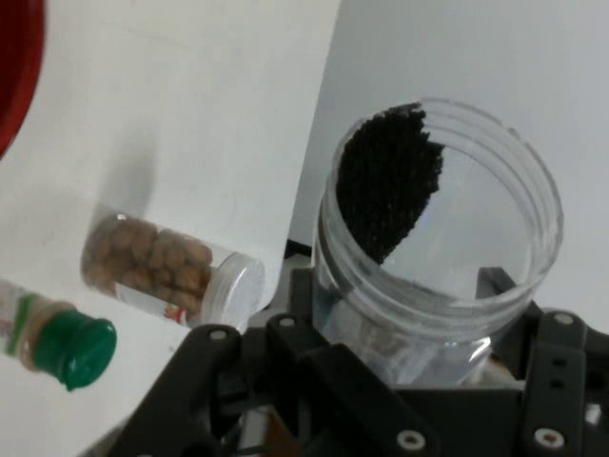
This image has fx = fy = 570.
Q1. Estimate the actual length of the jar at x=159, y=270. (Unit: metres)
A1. 0.133

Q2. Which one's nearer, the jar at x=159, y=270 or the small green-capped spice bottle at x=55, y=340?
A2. small green-capped spice bottle

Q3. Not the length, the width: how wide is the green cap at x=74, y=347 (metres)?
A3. 0.038

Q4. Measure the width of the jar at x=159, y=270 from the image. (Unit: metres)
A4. 0.060

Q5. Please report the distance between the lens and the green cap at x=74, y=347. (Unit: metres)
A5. 0.279

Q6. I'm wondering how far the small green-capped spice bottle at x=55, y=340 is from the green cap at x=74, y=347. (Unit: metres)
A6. 0.011

